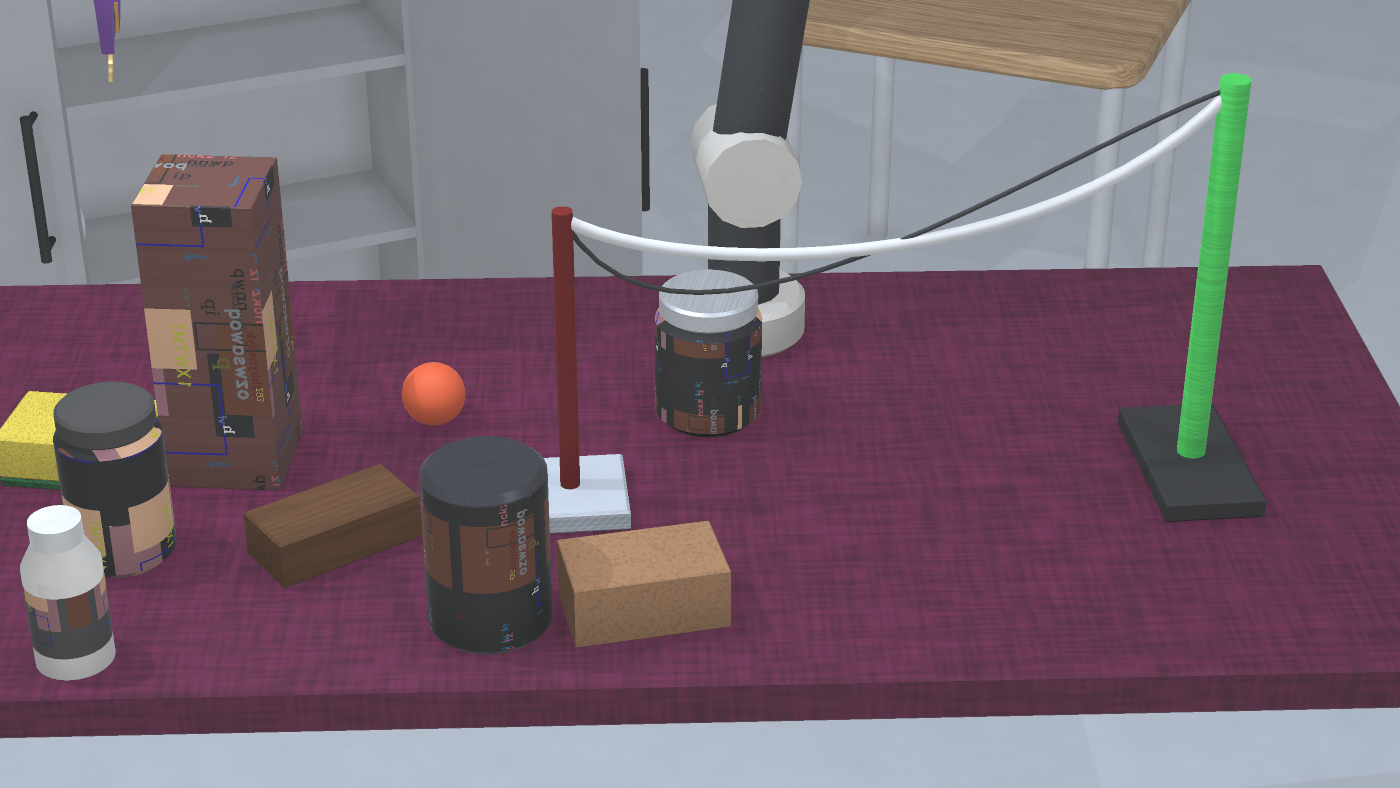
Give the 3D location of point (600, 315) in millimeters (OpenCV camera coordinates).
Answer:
(-73, -58, 1792)

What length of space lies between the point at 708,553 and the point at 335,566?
0.237 m

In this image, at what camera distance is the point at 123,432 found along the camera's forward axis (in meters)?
1.449

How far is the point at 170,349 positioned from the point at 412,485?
0.179m

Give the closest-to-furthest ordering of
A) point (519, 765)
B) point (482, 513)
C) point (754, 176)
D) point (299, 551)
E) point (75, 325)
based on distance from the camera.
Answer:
1. point (482, 513)
2. point (299, 551)
3. point (754, 176)
4. point (75, 325)
5. point (519, 765)

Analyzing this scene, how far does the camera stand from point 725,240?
1.709 m

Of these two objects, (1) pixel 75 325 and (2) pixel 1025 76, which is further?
(2) pixel 1025 76

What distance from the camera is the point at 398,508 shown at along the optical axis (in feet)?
4.977

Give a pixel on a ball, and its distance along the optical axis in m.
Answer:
(433, 393), 1.630 m

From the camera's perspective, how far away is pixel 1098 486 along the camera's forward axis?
159.1cm

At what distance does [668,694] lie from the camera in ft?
4.629

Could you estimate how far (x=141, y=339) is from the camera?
176.0 centimetres

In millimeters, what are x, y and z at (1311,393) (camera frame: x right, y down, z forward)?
(425, 0, 1696)

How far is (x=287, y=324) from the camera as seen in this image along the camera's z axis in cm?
159.1

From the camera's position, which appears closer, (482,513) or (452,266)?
(482,513)

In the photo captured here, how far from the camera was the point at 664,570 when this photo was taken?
143.5 cm

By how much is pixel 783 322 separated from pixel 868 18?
45.33 inches

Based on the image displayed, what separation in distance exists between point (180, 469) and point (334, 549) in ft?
0.480
